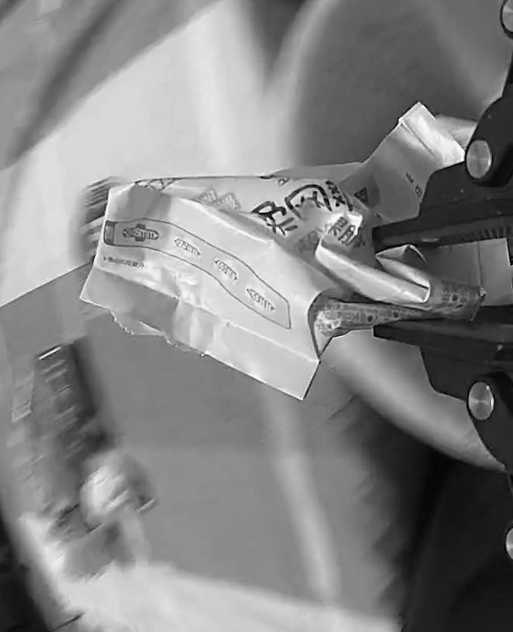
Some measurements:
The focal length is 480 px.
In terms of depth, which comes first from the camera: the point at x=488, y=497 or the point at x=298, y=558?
the point at x=488, y=497
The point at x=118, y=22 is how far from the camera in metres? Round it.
approx. 0.32 metres
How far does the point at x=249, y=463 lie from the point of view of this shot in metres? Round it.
approx. 0.31 metres
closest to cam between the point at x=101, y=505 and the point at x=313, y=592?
the point at x=313, y=592
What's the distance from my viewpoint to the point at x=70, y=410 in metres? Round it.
approx. 0.40 metres
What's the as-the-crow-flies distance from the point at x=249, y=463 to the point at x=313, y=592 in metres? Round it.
approx. 0.11 metres
